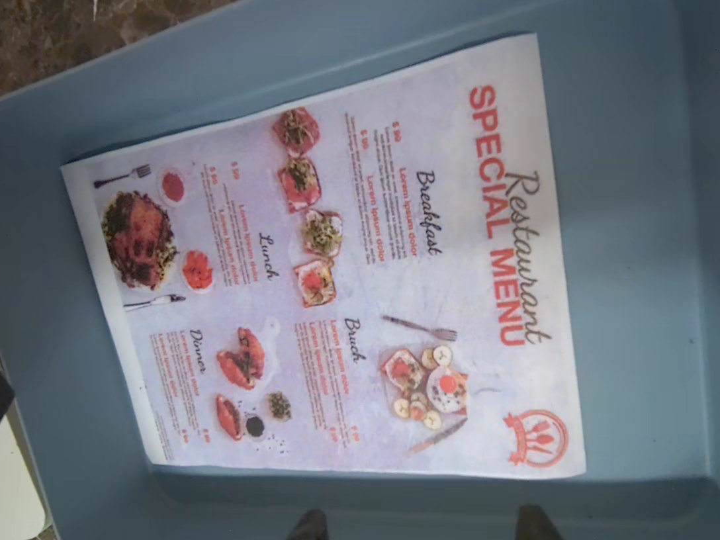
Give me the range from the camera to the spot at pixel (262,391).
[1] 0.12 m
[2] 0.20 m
[2] 0.20 m
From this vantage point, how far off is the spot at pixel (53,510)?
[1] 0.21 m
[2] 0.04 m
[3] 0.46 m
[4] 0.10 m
[1] 0.21 m
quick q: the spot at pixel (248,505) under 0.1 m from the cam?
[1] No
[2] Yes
[1] No
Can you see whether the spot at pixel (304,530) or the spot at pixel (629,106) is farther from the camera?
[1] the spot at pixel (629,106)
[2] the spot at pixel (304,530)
[1] the spot at pixel (629,106)
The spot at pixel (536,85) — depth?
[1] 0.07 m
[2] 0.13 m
[2] 0.13 m
